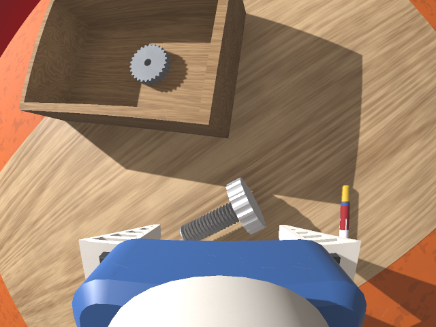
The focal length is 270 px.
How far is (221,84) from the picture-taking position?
0.532ft

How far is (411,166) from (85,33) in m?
0.324

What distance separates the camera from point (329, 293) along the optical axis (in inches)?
2.35

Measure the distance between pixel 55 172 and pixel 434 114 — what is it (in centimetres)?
35.4

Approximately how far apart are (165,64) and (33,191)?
0.660 feet

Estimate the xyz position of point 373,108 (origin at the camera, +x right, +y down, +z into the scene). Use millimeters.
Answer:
(120, -42, 183)

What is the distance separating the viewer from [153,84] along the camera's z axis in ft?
0.718

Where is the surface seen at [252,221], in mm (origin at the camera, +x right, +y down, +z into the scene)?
(21, 36, 165)

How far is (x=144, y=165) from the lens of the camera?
0.725 feet

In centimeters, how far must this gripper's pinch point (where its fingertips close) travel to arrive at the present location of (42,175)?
20.9

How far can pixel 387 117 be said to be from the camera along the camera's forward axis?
0.591ft

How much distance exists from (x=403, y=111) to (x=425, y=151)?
0.123 ft

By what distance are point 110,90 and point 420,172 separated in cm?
27.4

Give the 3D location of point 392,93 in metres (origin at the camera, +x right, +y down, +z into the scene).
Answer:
(0.138, -0.055, 0.179)

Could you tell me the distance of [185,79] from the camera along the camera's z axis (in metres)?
0.213

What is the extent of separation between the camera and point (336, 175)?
0.617ft

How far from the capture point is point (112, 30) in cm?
23.2

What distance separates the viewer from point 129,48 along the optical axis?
0.741ft

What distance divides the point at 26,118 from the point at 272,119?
272 mm
